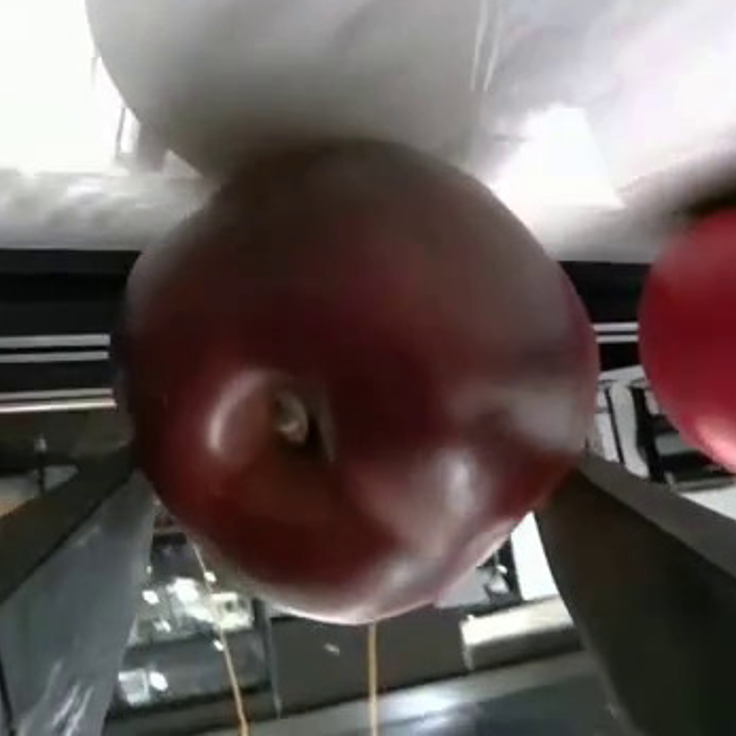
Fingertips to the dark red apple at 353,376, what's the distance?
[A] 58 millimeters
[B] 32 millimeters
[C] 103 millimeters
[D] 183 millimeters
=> B
